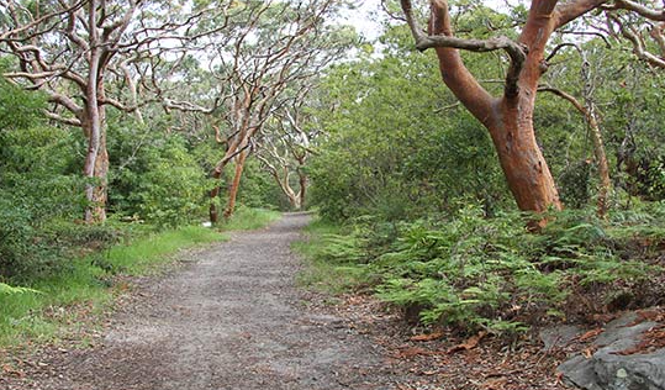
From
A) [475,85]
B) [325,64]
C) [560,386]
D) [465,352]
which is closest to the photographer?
[560,386]

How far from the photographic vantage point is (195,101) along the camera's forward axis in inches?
1361

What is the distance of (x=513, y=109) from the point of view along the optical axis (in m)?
8.34

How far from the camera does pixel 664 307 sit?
5.14 metres

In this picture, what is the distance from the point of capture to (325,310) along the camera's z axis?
26.4 ft

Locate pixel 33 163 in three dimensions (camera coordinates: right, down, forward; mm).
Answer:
(-3935, -415, 7864)

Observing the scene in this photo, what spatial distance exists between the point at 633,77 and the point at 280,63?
1607cm

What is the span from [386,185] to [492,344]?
29.6ft

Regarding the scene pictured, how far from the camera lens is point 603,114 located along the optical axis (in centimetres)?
1067

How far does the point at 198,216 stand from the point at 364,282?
14.9m

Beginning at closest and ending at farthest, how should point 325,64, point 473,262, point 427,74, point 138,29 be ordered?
point 473,262 < point 427,74 < point 138,29 < point 325,64

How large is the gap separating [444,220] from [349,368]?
5.23m

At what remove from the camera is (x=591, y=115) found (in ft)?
32.0

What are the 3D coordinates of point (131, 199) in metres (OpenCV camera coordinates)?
(-5.69, 0.12, 16.98)

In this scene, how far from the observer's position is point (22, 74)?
11108mm

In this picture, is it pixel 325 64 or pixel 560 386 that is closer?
pixel 560 386

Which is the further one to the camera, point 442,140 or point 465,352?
point 442,140

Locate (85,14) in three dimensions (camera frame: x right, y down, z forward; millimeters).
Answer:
(-6165, -4516, 14912)

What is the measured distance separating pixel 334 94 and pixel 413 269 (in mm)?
12106

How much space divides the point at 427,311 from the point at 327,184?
559 inches

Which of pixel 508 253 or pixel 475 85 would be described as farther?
pixel 475 85

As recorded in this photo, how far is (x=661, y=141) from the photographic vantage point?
9483 millimetres

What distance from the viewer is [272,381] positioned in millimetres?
5109
